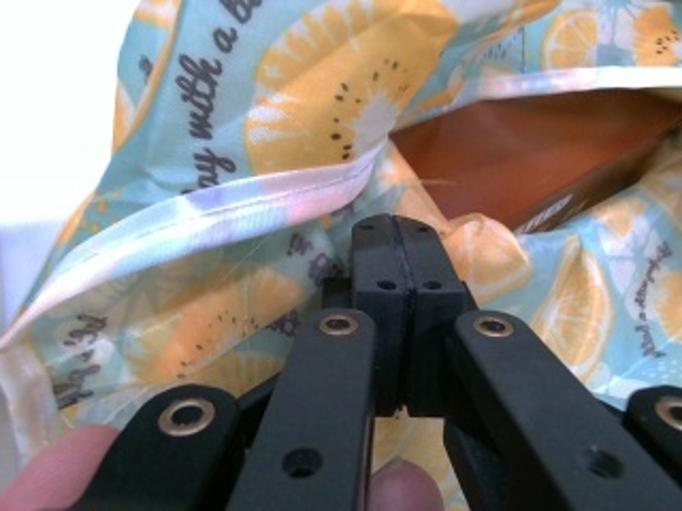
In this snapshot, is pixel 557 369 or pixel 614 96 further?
pixel 614 96

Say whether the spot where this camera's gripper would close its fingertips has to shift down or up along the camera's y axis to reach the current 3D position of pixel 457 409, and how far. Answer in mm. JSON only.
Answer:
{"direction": "down", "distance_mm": 24}

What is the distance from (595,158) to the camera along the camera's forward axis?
0.526ft

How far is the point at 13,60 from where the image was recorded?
0.242 m

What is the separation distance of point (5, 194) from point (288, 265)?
15.2 cm

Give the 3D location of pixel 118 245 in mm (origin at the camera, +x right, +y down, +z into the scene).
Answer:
(-39, -2, 83)

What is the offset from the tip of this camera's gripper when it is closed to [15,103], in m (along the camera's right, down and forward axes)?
(-0.167, -0.074, 0.112)

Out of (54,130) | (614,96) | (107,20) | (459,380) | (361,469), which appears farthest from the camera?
(107,20)

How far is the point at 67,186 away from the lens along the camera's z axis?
0.642 feet

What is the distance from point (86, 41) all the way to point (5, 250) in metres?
0.148

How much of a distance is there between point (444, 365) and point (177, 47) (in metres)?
0.071

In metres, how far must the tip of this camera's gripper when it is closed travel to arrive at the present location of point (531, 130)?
0.088

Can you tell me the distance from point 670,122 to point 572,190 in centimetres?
5.9

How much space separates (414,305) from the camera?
81 mm

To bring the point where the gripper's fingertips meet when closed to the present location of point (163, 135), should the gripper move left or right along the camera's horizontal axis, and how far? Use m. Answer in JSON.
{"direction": "left", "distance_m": 0.046}

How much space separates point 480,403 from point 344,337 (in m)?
0.022

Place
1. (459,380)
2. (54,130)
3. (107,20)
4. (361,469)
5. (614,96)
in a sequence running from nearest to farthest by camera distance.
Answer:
(361,469)
(459,380)
(614,96)
(54,130)
(107,20)

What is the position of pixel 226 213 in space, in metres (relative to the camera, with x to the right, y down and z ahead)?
(-0.021, -0.008, 0.086)

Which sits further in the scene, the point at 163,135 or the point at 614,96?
the point at 614,96

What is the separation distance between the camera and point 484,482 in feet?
0.217

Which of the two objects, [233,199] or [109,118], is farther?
[109,118]

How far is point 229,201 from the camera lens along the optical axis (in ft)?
0.284

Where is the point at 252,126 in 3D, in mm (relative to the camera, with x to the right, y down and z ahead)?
(-16, -24, 85)

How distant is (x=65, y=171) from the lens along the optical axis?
0.200 m

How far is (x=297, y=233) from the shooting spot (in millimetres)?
101

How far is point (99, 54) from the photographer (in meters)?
0.255
